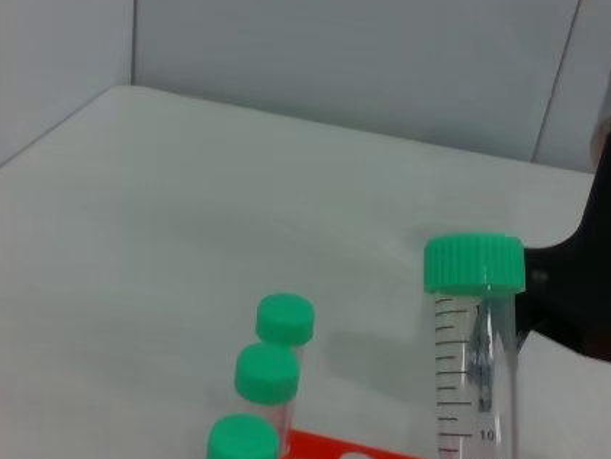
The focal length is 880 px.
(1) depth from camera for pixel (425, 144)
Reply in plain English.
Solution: Somewhere near 81.6 centimetres.
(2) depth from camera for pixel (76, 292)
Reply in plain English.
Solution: Somewhere near 51.2 centimetres.
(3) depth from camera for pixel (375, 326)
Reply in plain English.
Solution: Somewhere near 53.1 centimetres.
